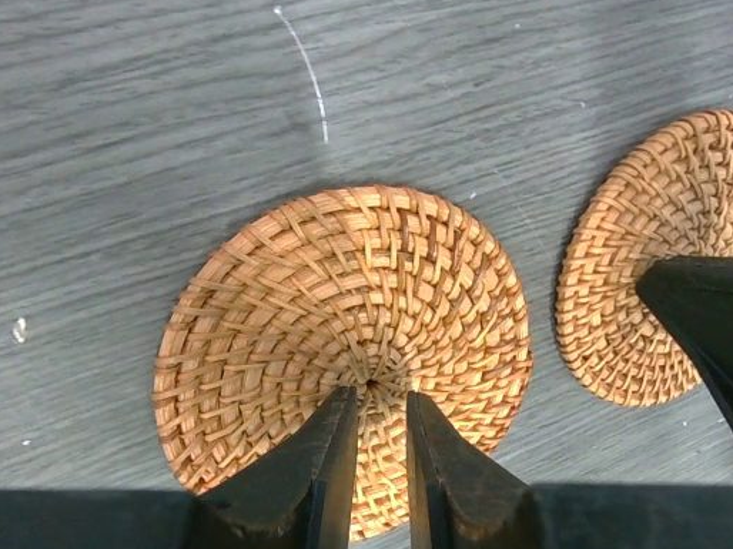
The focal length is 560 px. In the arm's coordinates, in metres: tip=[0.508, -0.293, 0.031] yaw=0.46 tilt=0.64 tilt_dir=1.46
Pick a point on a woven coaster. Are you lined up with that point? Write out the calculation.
Woven coaster: pixel (377, 290)
Going straight down, the gripper lands at: (372, 392)
Gap right in the picture ≈ 0.000 m
Gap up in the picture ≈ 0.029 m
Picture right, in the arm's axes = (cos(yaw), sin(yaw)) = (cos(0.46), sin(0.46)) = (0.896, 0.444)
Picture up, in the arm's axes = (-sin(yaw), cos(yaw)) = (-0.444, 0.896)
Move = gap right · picture right + gap up · picture up = 0.000 · (0.896, 0.444) + 0.029 · (-0.444, 0.896) = (-0.013, 0.026) m
Target = tip + move = (0.508, -0.293) + (-0.013, 0.026) = (0.495, -0.267) m
Distance to move = √((-0.013)² + 0.026²) = 0.029 m
Lined up (within 0.02 m)? 0.029 ≥ 0.02, so no
